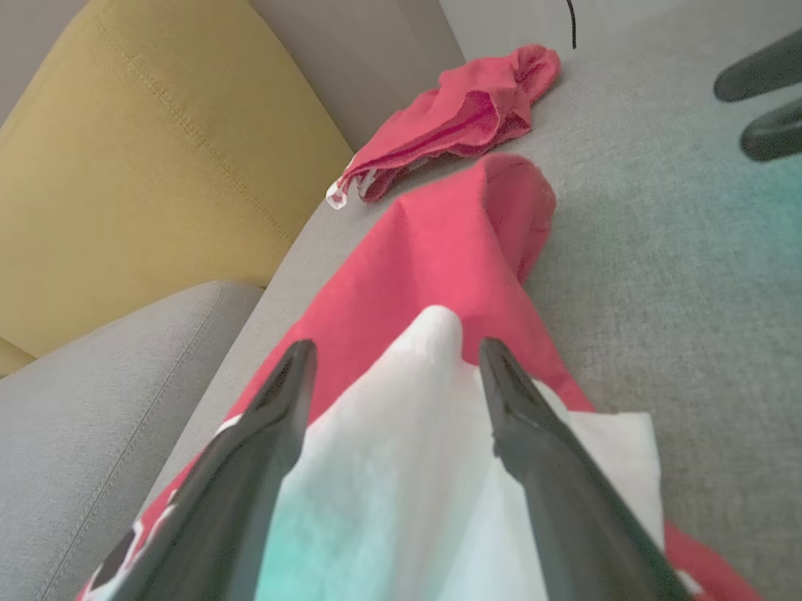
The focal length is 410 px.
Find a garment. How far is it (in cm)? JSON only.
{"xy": [468, 115], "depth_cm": 25.6}
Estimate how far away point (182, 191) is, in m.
0.534
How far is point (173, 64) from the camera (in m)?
0.464
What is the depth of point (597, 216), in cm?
18.1
